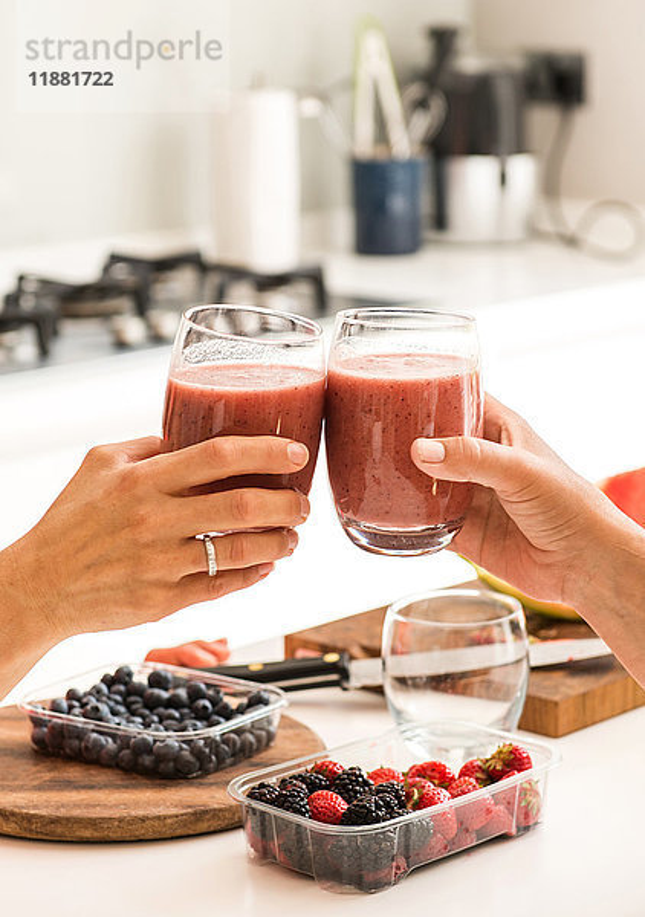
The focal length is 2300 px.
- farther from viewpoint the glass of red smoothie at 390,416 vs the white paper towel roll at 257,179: the white paper towel roll
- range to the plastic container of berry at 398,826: 130 cm
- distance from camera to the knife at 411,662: 149 cm
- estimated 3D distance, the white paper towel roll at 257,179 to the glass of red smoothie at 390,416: 134 cm
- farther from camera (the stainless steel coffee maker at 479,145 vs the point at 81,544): the stainless steel coffee maker at 479,145
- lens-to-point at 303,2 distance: 276 cm
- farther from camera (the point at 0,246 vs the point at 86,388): the point at 0,246
